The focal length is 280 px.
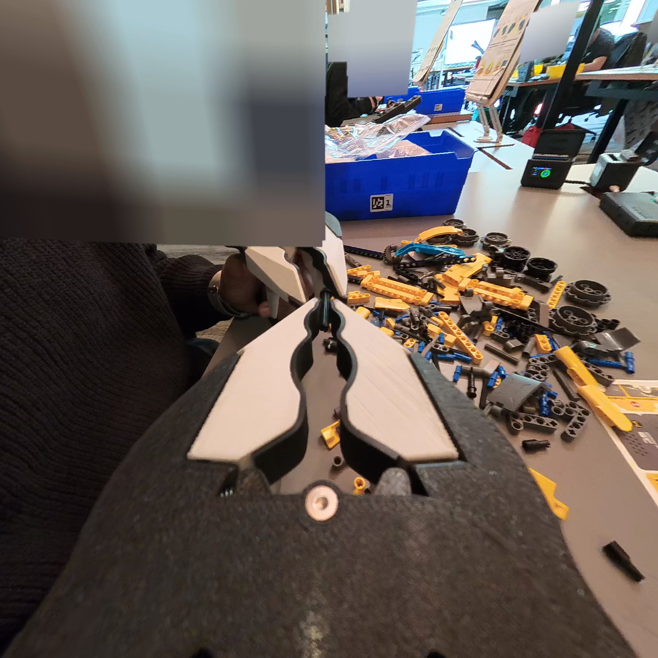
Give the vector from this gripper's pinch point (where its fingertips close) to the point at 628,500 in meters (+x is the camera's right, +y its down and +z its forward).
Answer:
(0.186, 0.121, 0.018)

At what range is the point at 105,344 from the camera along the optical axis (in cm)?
23.3

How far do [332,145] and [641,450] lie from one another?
579mm

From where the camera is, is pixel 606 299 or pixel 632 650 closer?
pixel 632 650

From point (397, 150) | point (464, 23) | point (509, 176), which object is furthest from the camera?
point (464, 23)

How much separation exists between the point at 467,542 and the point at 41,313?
0.262 m

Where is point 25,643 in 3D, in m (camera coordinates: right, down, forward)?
(-0.043, 0.045, 0.039)

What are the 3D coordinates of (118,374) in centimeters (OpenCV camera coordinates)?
(-18.4, 4.0, 24.1)

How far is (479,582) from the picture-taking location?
0.043 metres

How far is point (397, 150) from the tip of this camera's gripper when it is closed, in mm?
552

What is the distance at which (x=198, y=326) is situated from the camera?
37.9cm

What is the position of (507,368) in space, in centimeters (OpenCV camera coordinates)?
(16.2, 3.6, 25.1)

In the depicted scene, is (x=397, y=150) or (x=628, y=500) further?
(x=397, y=150)

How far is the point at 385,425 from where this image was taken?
7.2 cm

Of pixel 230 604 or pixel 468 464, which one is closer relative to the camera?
pixel 230 604

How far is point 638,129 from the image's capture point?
7.830 feet

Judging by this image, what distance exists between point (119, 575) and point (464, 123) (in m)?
2.092

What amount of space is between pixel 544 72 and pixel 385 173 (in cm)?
457.3

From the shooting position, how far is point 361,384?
0.277ft

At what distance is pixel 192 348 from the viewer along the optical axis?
0.402 m

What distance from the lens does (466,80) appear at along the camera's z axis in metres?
4.781

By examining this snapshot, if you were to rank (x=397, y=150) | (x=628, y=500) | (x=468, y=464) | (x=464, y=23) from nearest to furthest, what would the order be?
(x=468, y=464) → (x=628, y=500) → (x=397, y=150) → (x=464, y=23)

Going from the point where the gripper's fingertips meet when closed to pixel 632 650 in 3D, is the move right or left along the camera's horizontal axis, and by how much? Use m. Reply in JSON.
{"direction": "right", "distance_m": 0.044}

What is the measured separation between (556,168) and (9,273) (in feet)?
2.588

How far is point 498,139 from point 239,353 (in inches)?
56.09

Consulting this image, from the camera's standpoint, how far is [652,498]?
17.1cm

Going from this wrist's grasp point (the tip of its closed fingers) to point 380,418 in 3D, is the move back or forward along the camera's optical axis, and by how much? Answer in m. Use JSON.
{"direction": "back", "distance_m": 0.079}
